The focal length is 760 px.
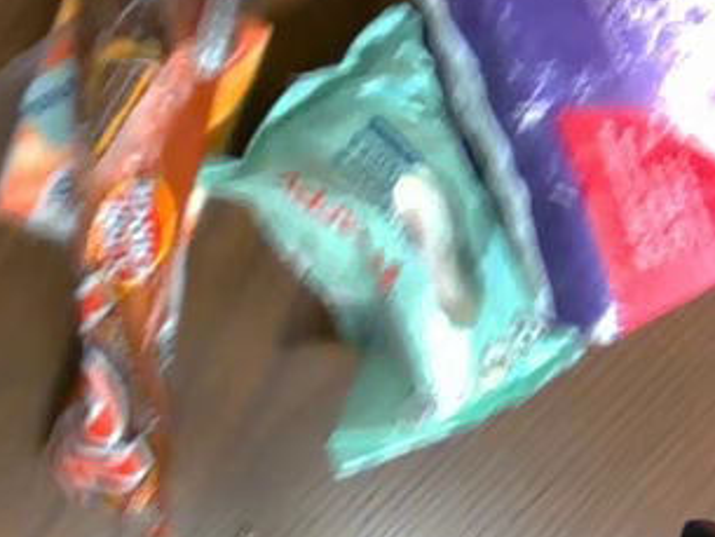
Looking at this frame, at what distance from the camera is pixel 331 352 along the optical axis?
0.835ft

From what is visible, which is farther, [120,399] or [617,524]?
[617,524]

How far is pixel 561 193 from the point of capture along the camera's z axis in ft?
0.696

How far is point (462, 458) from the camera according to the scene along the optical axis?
267mm

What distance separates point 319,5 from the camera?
9.45 inches

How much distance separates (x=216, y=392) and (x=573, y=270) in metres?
0.117

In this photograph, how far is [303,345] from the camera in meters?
0.252

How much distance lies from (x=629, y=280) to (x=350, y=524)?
125 millimetres

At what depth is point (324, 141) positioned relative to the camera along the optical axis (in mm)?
204

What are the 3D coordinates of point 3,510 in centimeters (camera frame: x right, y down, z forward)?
(-11.9, 8.1, 23.7)

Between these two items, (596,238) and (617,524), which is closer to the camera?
(596,238)

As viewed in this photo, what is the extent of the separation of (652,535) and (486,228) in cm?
14.4

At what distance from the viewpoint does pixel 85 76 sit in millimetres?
185

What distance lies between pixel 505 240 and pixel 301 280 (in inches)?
2.58

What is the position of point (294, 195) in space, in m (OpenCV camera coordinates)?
(-0.017, -0.019, 0.205)

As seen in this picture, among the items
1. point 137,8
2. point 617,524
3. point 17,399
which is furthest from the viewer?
point 617,524

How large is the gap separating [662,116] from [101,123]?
13.9cm

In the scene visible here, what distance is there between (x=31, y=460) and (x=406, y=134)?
0.158m

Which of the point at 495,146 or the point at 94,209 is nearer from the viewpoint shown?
the point at 94,209

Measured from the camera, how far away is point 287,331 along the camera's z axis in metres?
0.251

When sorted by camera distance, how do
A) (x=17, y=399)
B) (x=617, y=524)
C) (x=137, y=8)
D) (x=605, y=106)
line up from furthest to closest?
(x=617, y=524) > (x=17, y=399) > (x=605, y=106) > (x=137, y=8)

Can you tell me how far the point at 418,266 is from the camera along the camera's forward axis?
21.0 cm

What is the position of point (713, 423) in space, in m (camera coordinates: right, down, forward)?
(0.126, 0.056, 0.285)
